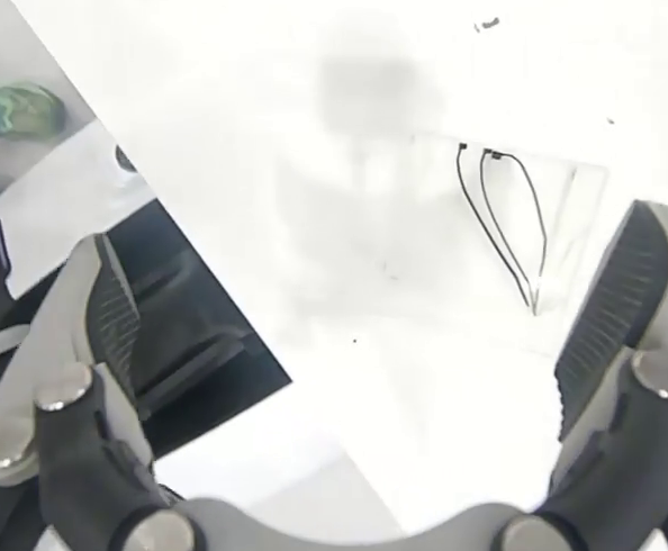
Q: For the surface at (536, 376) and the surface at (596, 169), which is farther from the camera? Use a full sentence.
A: Of the surface at (536, 376) and the surface at (596, 169), the camera is farther from the surface at (536, 376).
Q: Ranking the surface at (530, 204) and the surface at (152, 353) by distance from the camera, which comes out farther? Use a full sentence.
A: Between the surface at (530, 204) and the surface at (152, 353), the more distant from the lens is the surface at (152, 353).
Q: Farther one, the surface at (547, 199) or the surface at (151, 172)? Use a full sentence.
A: Of the surface at (547, 199) and the surface at (151, 172), the one farther from the camera is the surface at (151, 172).
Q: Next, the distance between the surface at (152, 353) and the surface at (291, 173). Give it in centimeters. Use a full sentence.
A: The actual distance between the surface at (152, 353) and the surface at (291, 173) is close to 51.1 centimeters.
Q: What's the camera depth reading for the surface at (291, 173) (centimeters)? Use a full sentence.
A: The camera sees the surface at (291, 173) at a depth of 28.3 centimeters.
